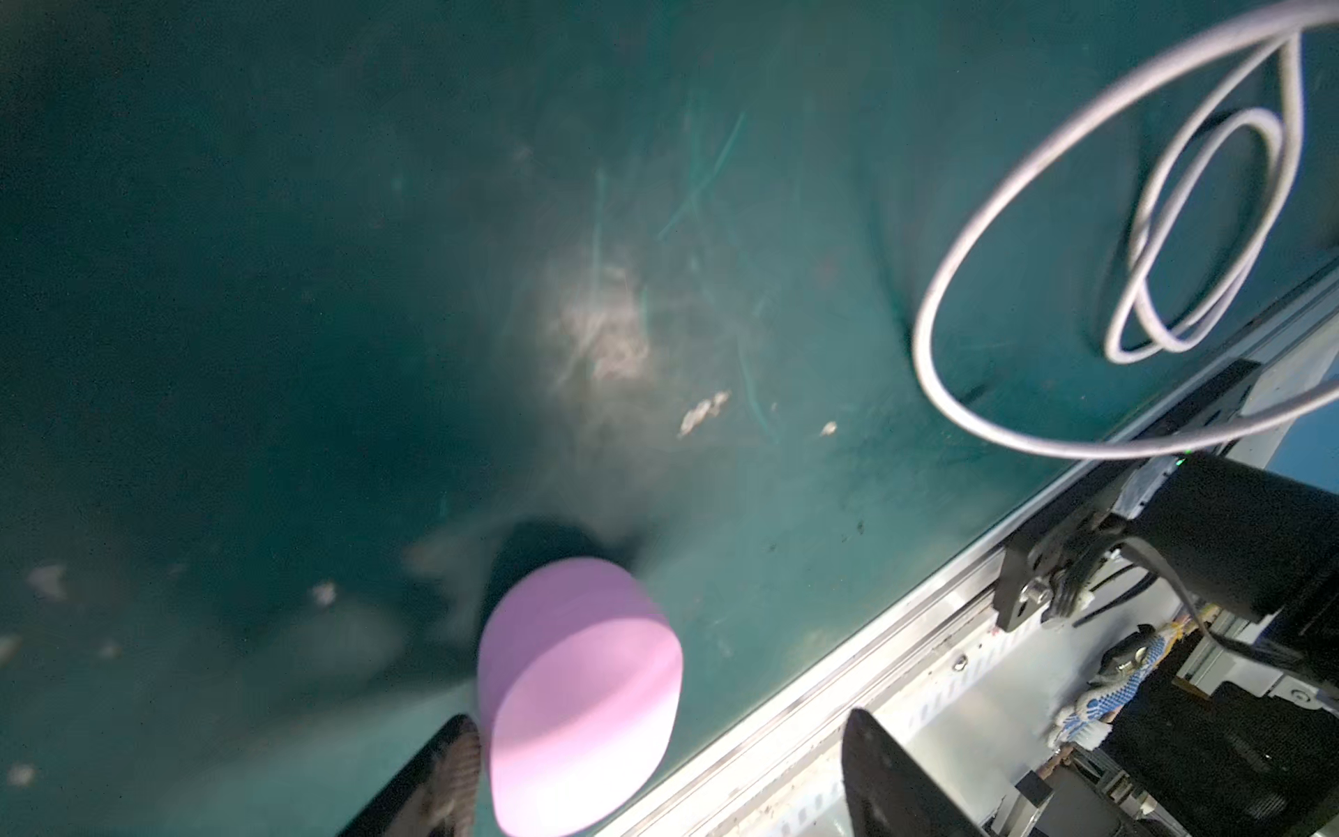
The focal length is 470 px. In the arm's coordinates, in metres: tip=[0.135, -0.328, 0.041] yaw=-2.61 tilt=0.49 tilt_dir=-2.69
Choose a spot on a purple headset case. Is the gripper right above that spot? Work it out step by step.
Purple headset case: pixel (576, 696)
Where the gripper would land: (654, 709)
Error right in the picture ≈ -0.015 m
Error up in the picture ≈ 0.012 m
Picture right, in the arm's axes = (cos(yaw), sin(yaw)) = (cos(-2.61), sin(-2.61)) = (-0.862, -0.507)
Picture up, in the arm's axes = (-sin(yaw), cos(yaw)) = (0.507, -0.862)
Move = error right * picture right + error up * picture up = -0.015 * (-0.862, -0.507) + 0.012 * (0.507, -0.862) = (0.019, -0.003) m
Target = tip + move = (0.135, -0.328) + (0.019, -0.003) = (0.154, -0.331) m
Length of the move = sqrt(0.019^2 + (-0.003)^2) = 0.019 m
Lined up (within 0.02 m)? 0.019 < 0.02, so yes
